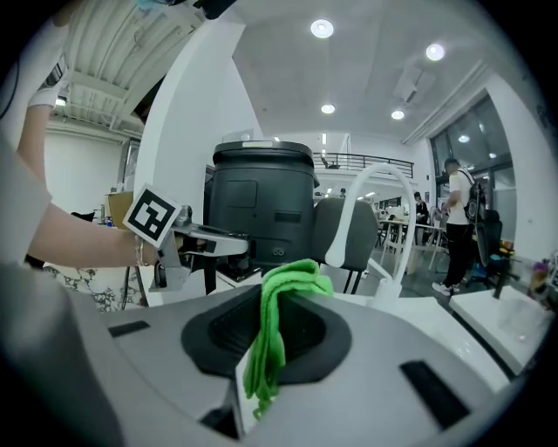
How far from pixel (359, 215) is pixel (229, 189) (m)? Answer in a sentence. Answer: A straight line from pixel (229, 189) to pixel (359, 215) would be 0.684 m long.
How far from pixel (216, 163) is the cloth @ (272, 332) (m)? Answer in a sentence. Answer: A straight line from the cloth @ (272, 332) to pixel (216, 163) would be 0.716 m long.
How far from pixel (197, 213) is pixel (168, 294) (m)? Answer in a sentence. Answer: A straight line from pixel (168, 294) to pixel (197, 213) would be 0.358 m long.
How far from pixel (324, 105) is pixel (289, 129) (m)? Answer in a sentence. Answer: A straight line from pixel (289, 129) to pixel (324, 105) would be 1.819 m long.
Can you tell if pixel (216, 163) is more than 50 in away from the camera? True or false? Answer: False.
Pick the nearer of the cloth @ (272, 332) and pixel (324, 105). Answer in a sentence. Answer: In the comparison between the cloth @ (272, 332) and pixel (324, 105), the closer to the camera is the cloth @ (272, 332).
